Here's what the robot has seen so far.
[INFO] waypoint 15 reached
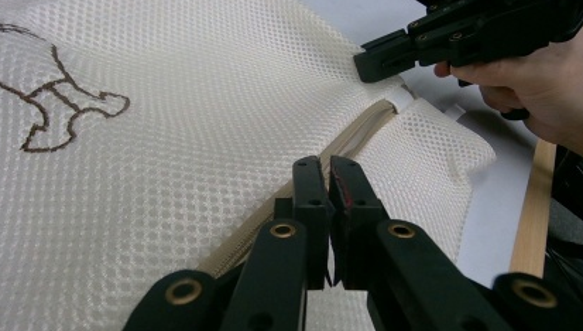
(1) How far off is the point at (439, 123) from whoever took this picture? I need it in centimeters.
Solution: 21.4cm
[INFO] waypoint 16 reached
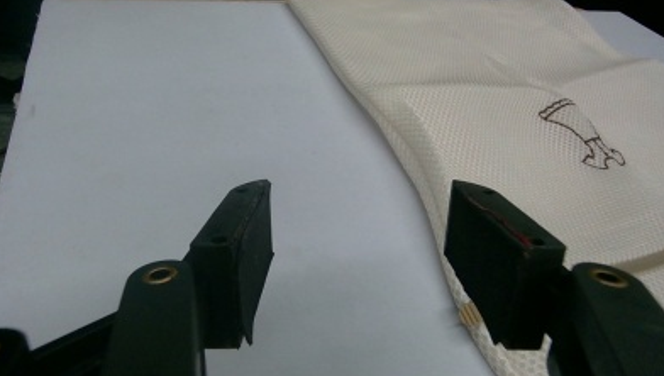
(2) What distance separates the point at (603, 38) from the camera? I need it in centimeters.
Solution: 50.9cm
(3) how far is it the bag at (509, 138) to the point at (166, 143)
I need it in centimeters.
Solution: 25.9cm
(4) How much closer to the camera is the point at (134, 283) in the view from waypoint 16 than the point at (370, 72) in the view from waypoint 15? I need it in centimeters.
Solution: 16.3cm
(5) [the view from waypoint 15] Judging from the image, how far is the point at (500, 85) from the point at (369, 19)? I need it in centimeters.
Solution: 16.6cm
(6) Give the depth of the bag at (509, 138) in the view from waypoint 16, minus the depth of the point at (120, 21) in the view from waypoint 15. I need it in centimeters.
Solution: 10.8cm
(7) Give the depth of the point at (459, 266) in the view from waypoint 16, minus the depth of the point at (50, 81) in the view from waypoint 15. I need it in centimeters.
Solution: -6.0cm
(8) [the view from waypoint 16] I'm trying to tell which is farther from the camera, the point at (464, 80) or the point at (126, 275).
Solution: the point at (464, 80)
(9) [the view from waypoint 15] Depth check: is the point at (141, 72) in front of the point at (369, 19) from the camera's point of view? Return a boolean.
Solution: true
